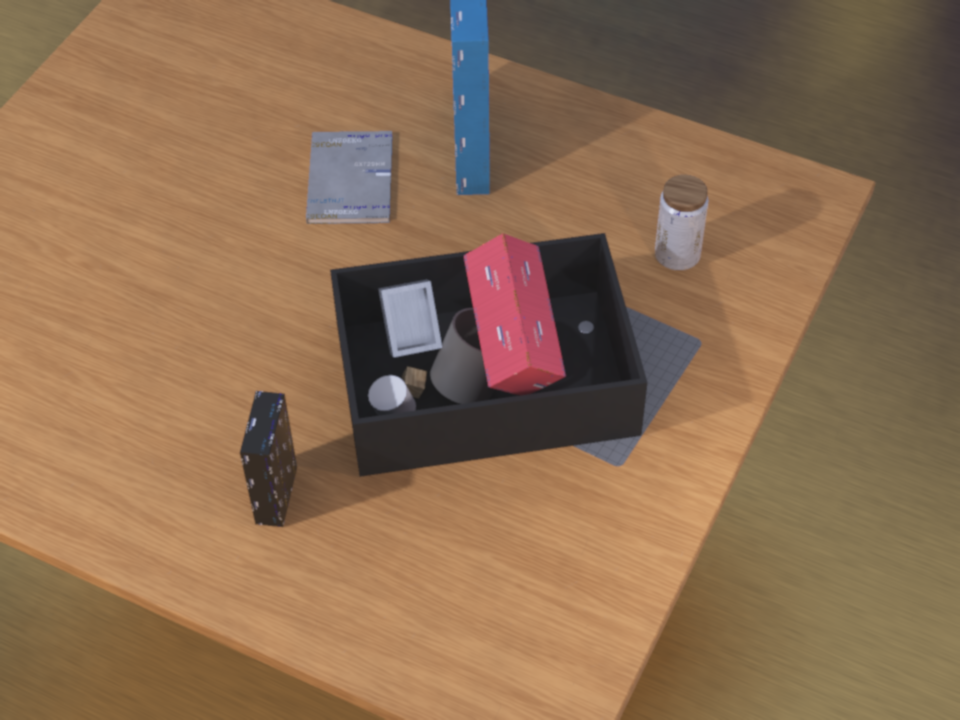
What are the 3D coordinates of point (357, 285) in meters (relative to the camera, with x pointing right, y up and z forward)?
(-0.167, 0.102, 2.321)

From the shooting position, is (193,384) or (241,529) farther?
(193,384)

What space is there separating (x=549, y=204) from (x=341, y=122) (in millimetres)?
363

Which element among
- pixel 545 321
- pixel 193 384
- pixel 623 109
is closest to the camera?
pixel 545 321

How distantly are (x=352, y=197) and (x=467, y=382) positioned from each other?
16.75 inches

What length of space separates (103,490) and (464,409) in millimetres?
492

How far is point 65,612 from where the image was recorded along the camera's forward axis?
110.69 inches

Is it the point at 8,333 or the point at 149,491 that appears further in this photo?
the point at 8,333

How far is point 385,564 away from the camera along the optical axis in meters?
2.157

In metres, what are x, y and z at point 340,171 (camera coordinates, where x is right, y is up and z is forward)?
(-0.210, 0.284, 2.557)

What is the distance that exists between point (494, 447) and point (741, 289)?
1.496 ft

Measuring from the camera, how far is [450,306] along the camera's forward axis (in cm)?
239.1

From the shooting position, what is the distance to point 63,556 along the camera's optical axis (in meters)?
2.169

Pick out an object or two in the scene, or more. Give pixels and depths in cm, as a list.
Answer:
- block (414, 381): 227.9 cm
- box (269, 458): 206.5 cm

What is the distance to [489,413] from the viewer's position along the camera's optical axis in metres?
2.172

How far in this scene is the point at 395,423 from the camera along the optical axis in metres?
2.155

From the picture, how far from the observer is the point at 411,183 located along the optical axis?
2557 mm

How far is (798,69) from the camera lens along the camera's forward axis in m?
3.579
